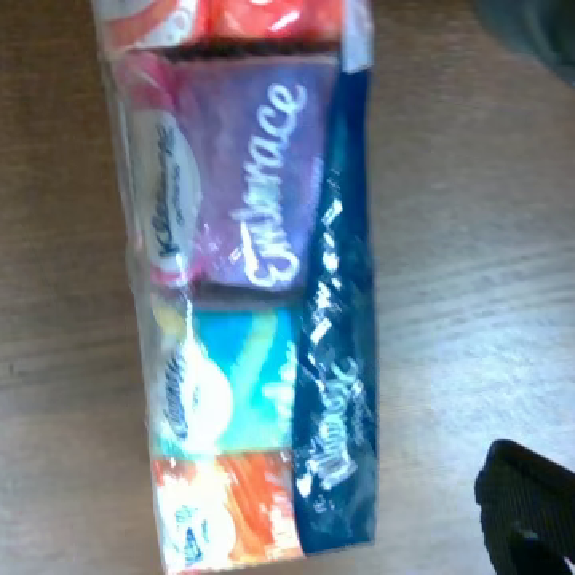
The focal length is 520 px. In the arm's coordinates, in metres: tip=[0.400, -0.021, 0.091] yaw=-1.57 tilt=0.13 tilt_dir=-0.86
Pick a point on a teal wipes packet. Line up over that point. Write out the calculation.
Teal wipes packet: at (229, 368)
Where the gripper would land: (209, 367)
Gap right in the picture ≈ 0.005 m
Gap up in the picture ≈ -0.001 m
Picture right, in the arm's axes = (cos(yaw), sin(yaw)) = (cos(-1.57), sin(-1.57)) = (0.001, -1.000)
Picture up, in the arm's axes = (-sin(yaw), cos(yaw)) = (1.000, 0.001)
Move = gap right × picture right + gap up × picture up = 0.005 × (0.001, -1.000) + (-0.001) × (1.000, 0.001) = (-0.001, -0.005) m
Target = tip + move = (0.400, -0.021) + (-0.001, -0.005) = (0.399, -0.026) m
Length of the move = √((-0.001)² + (-0.005)²) = 0.005 m
Lined up already (within 0.02 m)? 0.005 < 0.02, so yes
